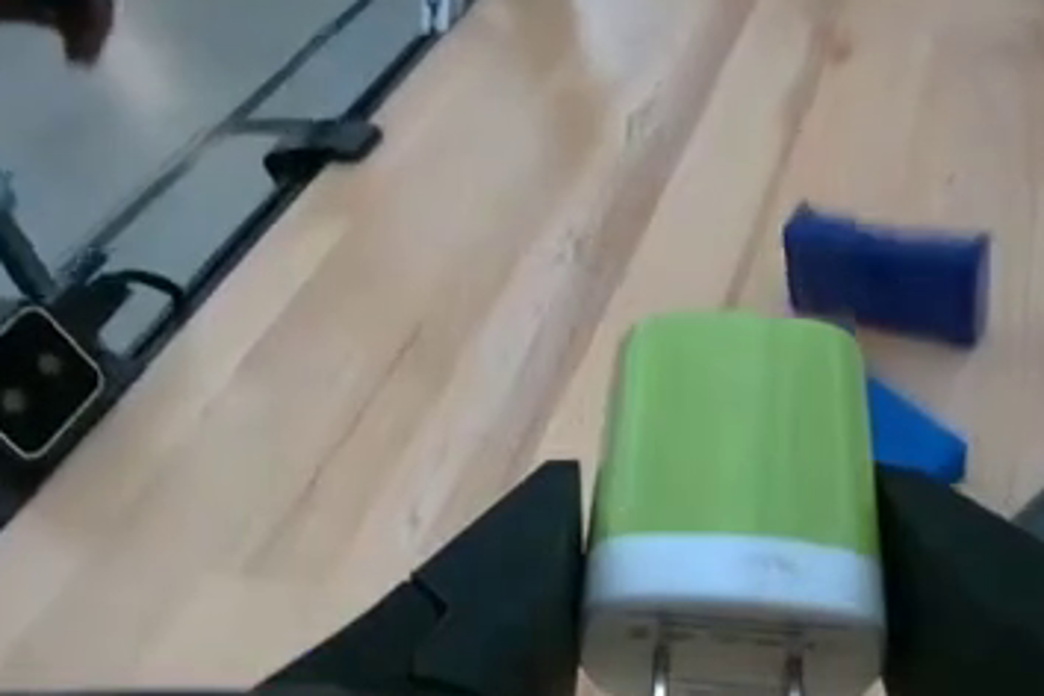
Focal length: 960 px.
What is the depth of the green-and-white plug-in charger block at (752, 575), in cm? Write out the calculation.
True size ≈ 2.5 cm
Opposite edges: (588, 569), (880, 581)
Size in the image = √((880 - 588)² + (581 - 569)²) = 292 px
Depth = focal length · true size / size in the image = 960 · 2.5 / 292 = 8.2 cm
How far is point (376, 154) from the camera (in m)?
0.471
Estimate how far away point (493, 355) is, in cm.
34.2
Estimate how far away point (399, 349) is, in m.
0.357
